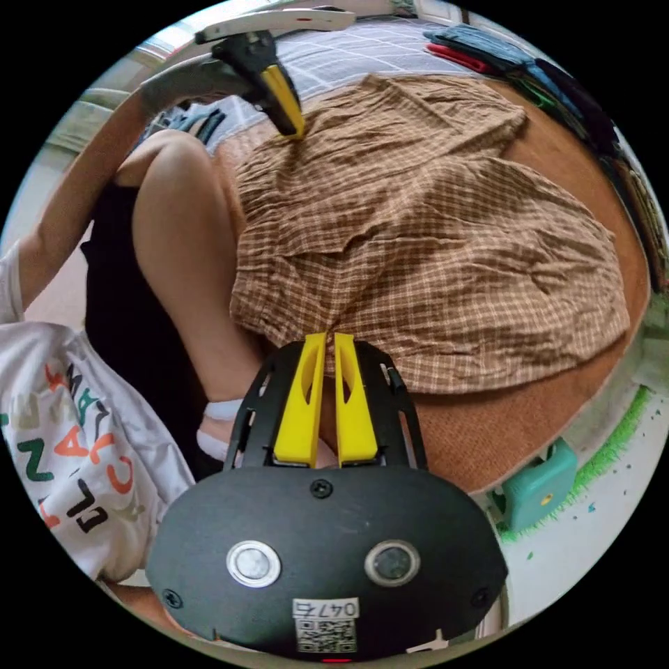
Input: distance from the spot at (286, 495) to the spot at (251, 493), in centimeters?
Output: 1.0 cm
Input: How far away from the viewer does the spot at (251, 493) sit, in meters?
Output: 0.042 m
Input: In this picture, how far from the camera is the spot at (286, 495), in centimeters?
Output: 4.3 cm
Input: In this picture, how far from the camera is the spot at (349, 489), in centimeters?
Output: 4.5 cm
